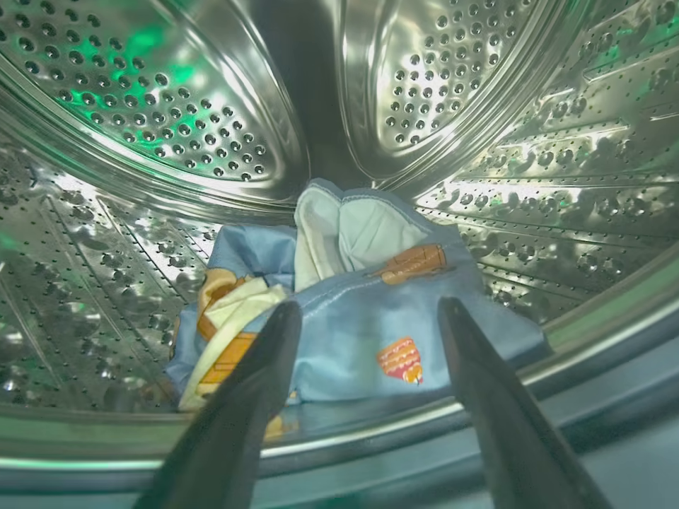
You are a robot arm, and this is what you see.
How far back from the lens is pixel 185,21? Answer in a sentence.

Its depth is about 269 mm.

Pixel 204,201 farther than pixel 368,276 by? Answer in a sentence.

Pixel 204,201 sits 194 mm further back.

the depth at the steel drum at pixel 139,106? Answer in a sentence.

That's 322 mm.

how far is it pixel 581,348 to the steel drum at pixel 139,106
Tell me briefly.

Around 375 mm, point to point.

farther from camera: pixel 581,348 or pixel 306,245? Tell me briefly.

Probably pixel 306,245.

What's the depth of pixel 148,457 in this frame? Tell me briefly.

Estimated at 137 mm.

